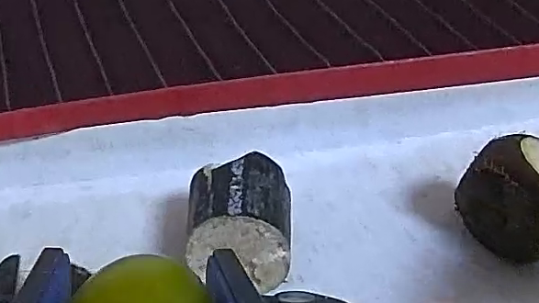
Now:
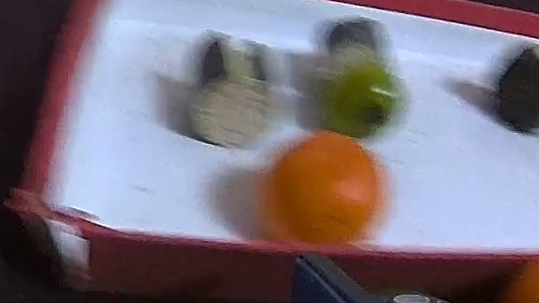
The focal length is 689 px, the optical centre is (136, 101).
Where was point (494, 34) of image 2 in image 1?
[471, 88]
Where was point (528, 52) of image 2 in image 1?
[504, 153]
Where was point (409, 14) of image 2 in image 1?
[336, 97]
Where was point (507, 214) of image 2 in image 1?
out of view
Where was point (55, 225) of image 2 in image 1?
out of view
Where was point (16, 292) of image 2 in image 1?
out of view
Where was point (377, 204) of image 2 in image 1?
out of view
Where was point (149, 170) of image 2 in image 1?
out of view
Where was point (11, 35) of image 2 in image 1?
out of view
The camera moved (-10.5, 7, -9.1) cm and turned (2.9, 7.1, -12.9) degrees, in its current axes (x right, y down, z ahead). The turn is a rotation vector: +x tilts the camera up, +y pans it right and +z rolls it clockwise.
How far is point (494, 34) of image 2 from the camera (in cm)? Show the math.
Same point in image 1: (471, 88)
Lens distortion: too large to triangulate
Estimated depth ≈ 34.5 cm
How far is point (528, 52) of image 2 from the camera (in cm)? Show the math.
Same point in image 1: (504, 153)
Lens distortion: too large to triangulate
Estimated depth ≈ 28.7 cm
